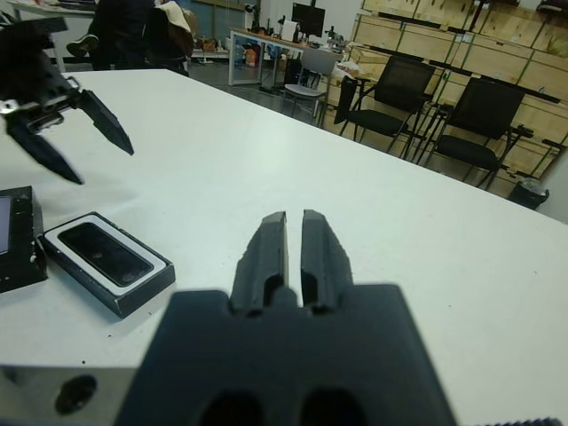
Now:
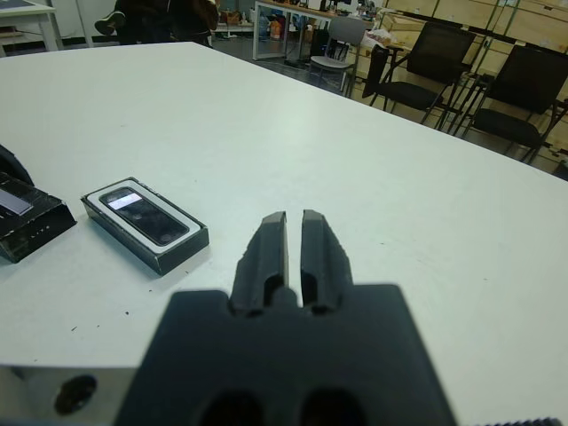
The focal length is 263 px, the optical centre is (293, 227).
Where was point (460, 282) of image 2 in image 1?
[426, 310]
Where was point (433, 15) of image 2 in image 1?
[397, 49]
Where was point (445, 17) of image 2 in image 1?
[407, 51]
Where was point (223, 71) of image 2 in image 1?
[196, 99]
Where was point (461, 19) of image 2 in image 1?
[421, 54]
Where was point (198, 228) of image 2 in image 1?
[163, 265]
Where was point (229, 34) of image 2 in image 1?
[205, 59]
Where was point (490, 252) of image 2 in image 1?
[453, 278]
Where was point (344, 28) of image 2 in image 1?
[316, 59]
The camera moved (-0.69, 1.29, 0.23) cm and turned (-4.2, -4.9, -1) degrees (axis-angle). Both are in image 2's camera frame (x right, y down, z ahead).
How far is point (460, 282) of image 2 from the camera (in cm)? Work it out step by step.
Match in image 1: (426, 310)
Lens distortion: small
With the camera's turn undone = (426, 310) rotated by (4.2, 4.9, 1) degrees = (451, 295)
Shift in y = 295 - 282 = 13 px
Pixels from centre = 295 - 227 = 68 px
Depth = (focal length * move down - pixels from centre * move ahead) / shift = (263 * 1.29 - 68 * 0.23) / 13 = (339.27 - 15.64) / 13 = 323.63 / 13 = 24.9 cm
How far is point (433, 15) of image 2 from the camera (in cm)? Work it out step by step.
Match in image 1: (397, 49)
Lens distortion: small
With the camera's turn undone = (397, 49) rotated by (4.2, 4.9, 1) degrees = (434, 13)
Shift in y = 13 - 15 = -2 px, too small to triangulate
Depth ~ 240.2 cm
